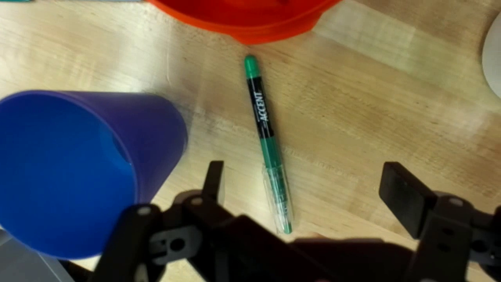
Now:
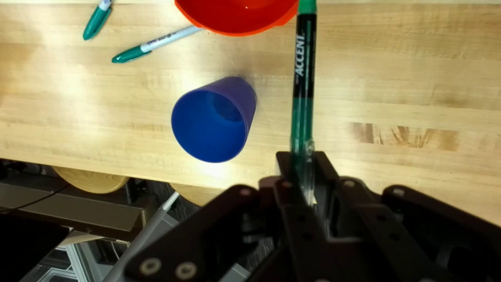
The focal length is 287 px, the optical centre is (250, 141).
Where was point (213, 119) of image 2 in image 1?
[101, 153]
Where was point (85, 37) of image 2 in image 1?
out of view
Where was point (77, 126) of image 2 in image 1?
out of view
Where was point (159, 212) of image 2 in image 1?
hidden
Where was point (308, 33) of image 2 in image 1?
moved
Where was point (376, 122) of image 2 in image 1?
hidden
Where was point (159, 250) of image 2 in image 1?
on the gripper
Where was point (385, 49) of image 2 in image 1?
[402, 147]
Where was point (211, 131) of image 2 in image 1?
[81, 176]
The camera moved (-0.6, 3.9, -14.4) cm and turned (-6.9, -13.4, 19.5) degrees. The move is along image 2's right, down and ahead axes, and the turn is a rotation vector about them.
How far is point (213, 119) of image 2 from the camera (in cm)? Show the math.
In image 1: (101, 153)
Lens distortion: small
Corrected for the turn = (101, 153) rotated by (6.9, 13.4, -19.5) degrees = (183, 153)
Shift in y = 153 - 119 = 34 px
Pixels from centre = 153 - 141 = 12 px
Depth = (focal length · move down - pixels from centre · move ahead) / shift = (287 · 3.9 - 12 · (-14.4)) / 34 = (1119.3 - (-172.8)) / 34 = 1292.1 / 34 = 38.0 cm
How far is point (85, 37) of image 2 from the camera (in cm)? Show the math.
In image 1: out of view, so can't triangulate
Depth ≈ 37.5 cm
